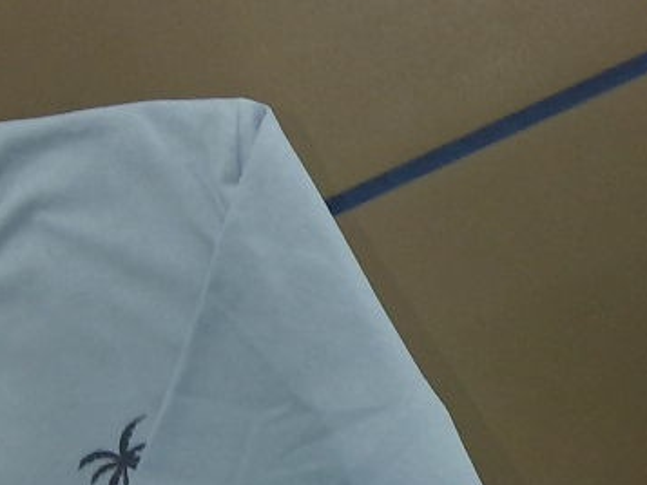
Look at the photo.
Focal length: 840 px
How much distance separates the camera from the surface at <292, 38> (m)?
Maybe 0.435m.

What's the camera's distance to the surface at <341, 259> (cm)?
The camera is 40.4cm from the surface at <341, 259>.

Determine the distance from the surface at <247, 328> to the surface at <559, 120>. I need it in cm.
Roughly 18.1cm in a straight line.

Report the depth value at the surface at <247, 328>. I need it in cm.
Approximately 40.5cm.

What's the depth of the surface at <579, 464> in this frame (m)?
About 0.367m from the camera.

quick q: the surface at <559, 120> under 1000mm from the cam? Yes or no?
Yes.

